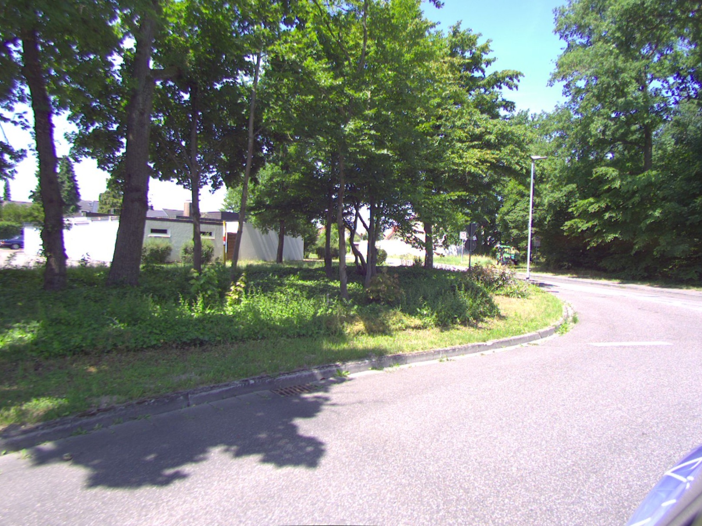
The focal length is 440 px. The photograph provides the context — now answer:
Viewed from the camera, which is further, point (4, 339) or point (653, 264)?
point (653, 264)

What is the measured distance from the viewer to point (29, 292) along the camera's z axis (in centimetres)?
809

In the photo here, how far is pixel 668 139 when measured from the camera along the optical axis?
24.0 metres

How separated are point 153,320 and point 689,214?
24472mm

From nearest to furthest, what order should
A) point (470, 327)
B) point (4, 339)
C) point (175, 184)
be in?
point (4, 339) < point (470, 327) < point (175, 184)

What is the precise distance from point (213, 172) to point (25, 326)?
10.4m

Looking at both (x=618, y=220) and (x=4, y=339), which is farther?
(x=618, y=220)

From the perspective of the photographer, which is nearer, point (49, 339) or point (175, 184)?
point (49, 339)

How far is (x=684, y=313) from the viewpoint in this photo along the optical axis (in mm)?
12249

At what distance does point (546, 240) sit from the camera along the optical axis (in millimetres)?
34174

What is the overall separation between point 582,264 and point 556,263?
434cm

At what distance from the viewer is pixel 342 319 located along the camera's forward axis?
7143 mm

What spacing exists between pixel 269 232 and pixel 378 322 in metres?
23.0

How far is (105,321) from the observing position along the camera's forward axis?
242 inches

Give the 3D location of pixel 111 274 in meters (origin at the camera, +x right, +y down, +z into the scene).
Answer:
(-5.17, 0.24, 9.14)

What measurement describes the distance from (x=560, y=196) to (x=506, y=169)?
958cm

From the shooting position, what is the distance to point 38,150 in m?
8.11

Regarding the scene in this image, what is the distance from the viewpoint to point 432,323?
7.97 metres

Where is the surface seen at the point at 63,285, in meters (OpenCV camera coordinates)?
(-6.11, 0.45, 8.97)

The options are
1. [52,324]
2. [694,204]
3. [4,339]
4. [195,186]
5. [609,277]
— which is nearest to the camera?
[4,339]

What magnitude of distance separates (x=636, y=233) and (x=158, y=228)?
1023 inches

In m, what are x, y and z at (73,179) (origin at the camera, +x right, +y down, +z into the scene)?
(-37.31, -10.89, 56.67)

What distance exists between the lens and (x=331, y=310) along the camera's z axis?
7628 mm
